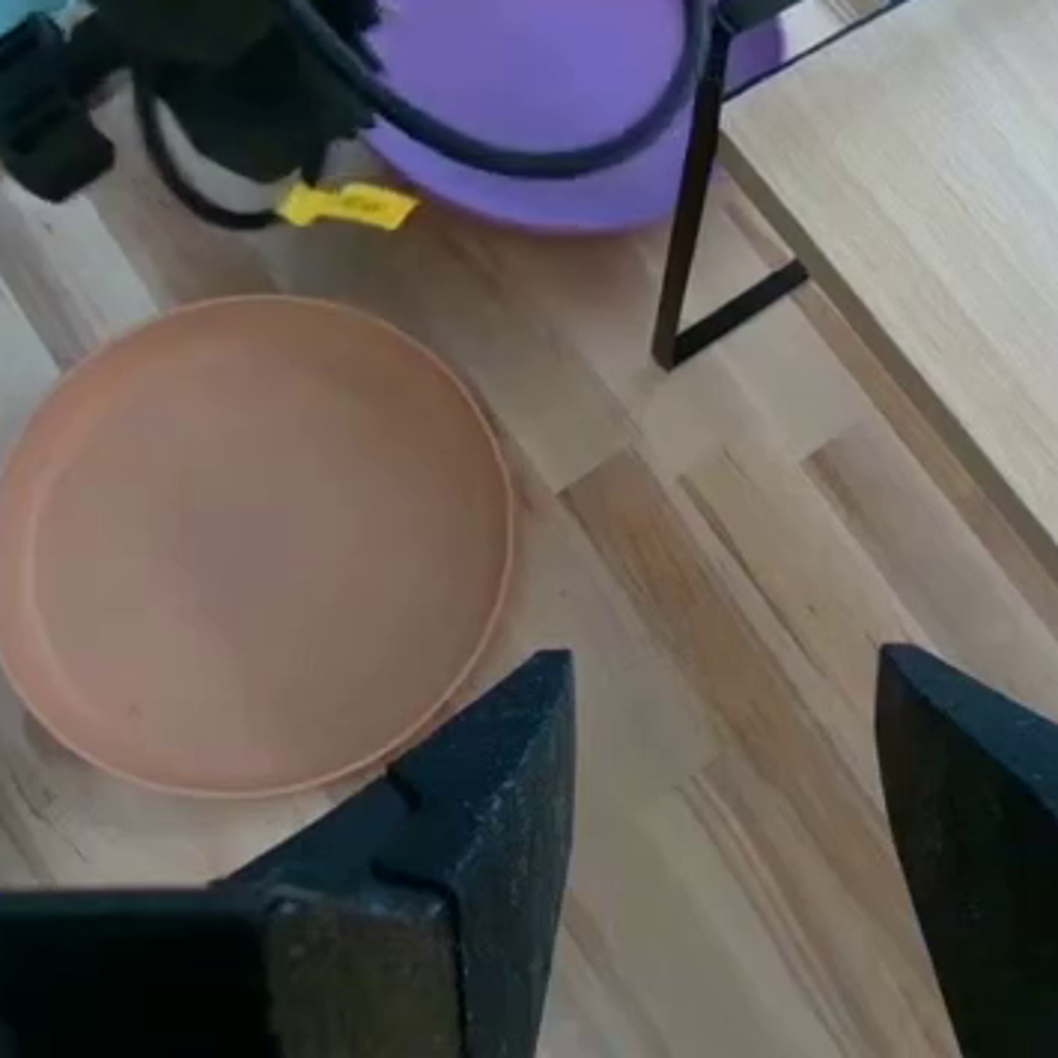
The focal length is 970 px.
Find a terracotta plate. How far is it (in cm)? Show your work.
Location: (248, 534)
Edges: (247, 299), (247, 794)
Size in pixels = 794 - 299 = 495 px
Actual size ≈ 18.6 cm
Depth = focal length × actual size / size in pixels = 970 × 18.6 / 495 = 36.4 cm
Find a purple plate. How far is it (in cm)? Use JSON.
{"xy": [534, 64], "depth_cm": 42.7}
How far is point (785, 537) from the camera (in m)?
0.39
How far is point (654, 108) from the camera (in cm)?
41.9
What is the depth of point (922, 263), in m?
0.26
